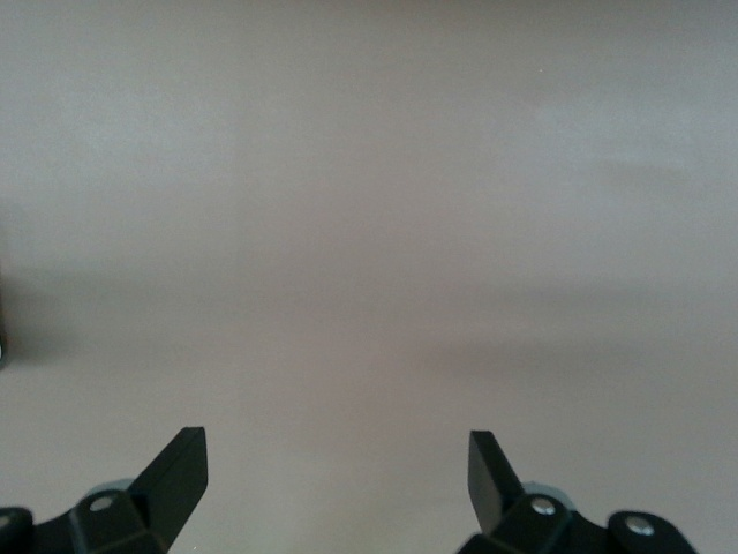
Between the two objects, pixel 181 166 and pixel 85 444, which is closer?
pixel 181 166

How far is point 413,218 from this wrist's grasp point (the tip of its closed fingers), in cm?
41.2

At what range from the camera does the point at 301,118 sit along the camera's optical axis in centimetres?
52.2

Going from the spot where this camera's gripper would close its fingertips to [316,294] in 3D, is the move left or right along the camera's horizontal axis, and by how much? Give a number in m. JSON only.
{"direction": "left", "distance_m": 0.059}

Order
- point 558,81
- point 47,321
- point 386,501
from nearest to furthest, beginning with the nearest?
1. point 558,81
2. point 47,321
3. point 386,501

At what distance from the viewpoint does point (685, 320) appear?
1.925 feet

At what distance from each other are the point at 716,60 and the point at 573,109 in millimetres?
175

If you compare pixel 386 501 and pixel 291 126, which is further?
pixel 386 501

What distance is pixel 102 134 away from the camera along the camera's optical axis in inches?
20.41

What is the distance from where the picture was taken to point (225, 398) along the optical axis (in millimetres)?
588

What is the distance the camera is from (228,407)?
0.591 metres

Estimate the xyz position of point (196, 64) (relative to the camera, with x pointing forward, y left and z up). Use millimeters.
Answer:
(507, 201, 246)

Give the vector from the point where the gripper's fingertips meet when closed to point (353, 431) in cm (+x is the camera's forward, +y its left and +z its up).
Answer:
(43.9, 1.4, -14.6)

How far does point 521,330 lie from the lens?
58.2cm

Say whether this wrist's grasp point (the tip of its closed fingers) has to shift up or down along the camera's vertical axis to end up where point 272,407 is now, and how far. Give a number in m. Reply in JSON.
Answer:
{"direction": "down", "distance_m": 0.112}

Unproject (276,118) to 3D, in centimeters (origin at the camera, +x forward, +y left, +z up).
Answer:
(52.1, 11.2, 18.8)

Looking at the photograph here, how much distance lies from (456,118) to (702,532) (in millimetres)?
697

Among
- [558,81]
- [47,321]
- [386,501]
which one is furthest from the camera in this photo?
[386,501]

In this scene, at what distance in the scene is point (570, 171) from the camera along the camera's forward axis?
544mm

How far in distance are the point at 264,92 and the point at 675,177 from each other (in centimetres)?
51.0

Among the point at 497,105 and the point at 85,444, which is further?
the point at 85,444

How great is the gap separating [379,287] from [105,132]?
373 mm

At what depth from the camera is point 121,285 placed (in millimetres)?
554

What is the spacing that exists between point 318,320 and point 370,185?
18.1 cm

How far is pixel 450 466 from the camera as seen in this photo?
61.9 cm

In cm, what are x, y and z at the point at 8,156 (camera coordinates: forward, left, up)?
(52.0, 42.7, 14.4)

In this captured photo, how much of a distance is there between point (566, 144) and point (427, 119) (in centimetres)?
17.3
